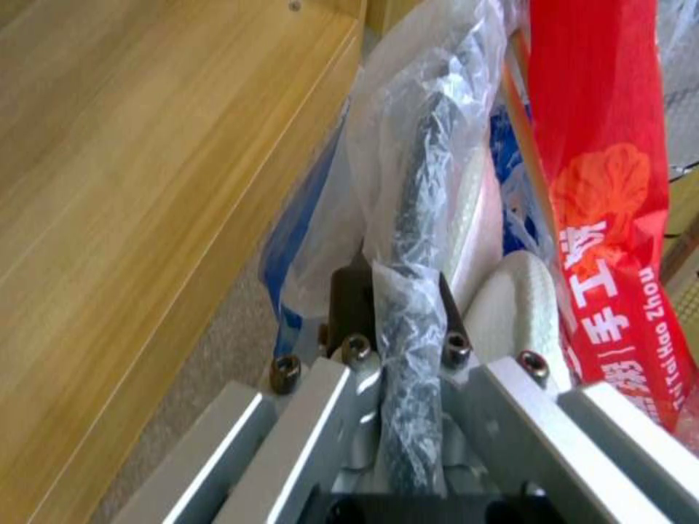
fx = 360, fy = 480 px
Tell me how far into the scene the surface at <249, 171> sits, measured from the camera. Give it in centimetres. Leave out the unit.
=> 34.6
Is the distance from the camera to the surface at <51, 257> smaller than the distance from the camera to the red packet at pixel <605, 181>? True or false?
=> False
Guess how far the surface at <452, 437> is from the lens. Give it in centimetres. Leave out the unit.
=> 9.8
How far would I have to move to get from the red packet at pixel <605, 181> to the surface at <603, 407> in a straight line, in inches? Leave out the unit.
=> 3.1
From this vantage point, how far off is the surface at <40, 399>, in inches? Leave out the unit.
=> 10.3
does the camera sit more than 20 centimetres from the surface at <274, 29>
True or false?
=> True
